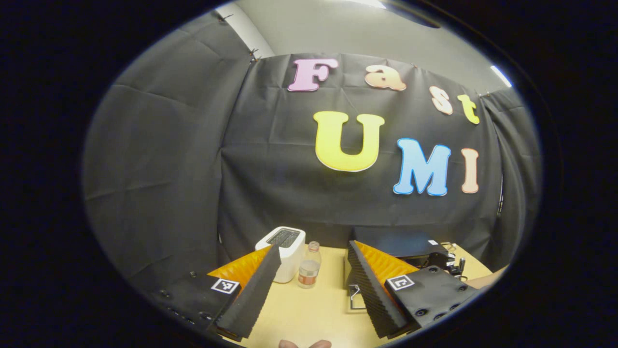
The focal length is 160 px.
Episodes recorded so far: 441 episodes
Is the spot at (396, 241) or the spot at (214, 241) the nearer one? the spot at (396, 241)
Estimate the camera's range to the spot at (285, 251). 0.450 m
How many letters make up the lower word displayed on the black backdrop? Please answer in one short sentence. The lower word is made up of three letters.
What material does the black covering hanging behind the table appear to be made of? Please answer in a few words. Black fabric
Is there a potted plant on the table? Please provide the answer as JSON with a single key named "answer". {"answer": "no"}
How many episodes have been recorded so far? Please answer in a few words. 441 episodes
